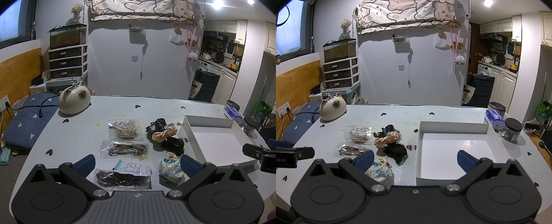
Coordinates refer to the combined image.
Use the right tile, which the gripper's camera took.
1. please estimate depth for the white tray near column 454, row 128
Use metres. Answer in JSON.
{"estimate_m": 0.536}
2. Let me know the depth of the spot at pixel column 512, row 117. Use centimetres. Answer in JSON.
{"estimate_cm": 170.0}
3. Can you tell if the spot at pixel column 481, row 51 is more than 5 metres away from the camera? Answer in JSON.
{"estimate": false}
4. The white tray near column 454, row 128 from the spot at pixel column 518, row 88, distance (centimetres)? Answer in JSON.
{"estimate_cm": 181.0}
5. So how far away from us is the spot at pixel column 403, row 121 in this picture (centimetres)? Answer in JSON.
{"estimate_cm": 62.4}
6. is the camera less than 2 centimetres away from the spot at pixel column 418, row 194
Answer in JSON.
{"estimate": false}
